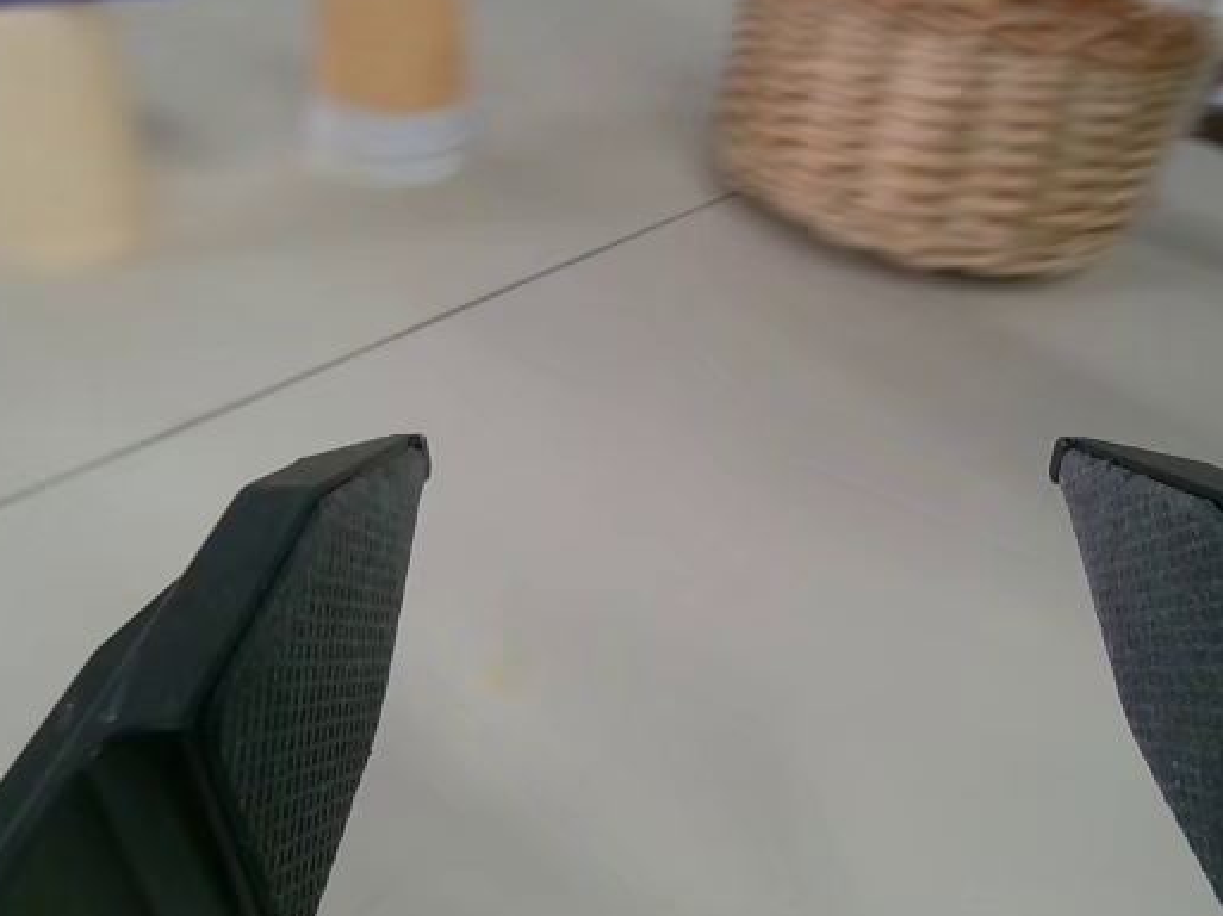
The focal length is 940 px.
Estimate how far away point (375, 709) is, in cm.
8.7
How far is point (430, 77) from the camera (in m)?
0.40
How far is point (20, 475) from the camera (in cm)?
24.3
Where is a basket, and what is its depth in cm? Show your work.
Position in the image: (966, 139)
Edges: (730, 52), (1221, 52)
Size in the image = 1221 − 730 = 491 px
Physical size ≈ 20.0 cm
Depth = focal length × physical size ÷ size in the image = 940 × 20.0 ÷ 491 = 38.3 cm
